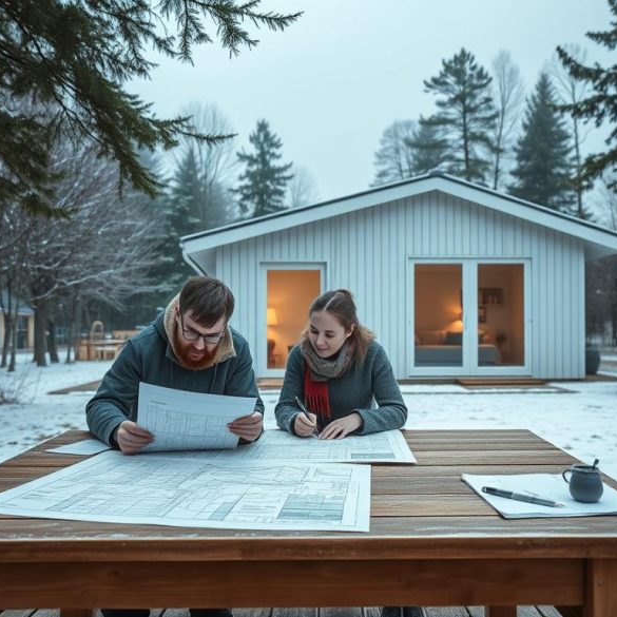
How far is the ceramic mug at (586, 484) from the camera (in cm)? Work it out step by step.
Opposite edges: (564, 480), (603, 480)
Real size across the line of sight ≈ 7.6 cm
Size in the image = 603 - 564 = 39 px
Focal length ≈ 550 px
Distance from the camera = focal length × real size / size in the image = 550 × 7.6 / 39 = 107.2 cm
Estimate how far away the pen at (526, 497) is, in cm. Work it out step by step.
Opposite edges: (481, 488), (561, 506)
Real size across the line of sight ≈ 16.1 cm
Size in the image = √((561 - 481)² + (506 - 488)²) = 82 px
Distance from the camera = focal length × real size / size in the image = 550 × 16.1 / 82 = 108.0 cm
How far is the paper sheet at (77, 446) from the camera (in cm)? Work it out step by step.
Opposite edges: (47, 449), (108, 448)
Real size across the line of sight ≈ 17.2 cm
Size in the image = √((108 - 47)² + (449 - 448)²) = 61 px
Distance from the camera = focal length × real size / size in the image = 550 × 17.2 / 61 = 155.1 cm
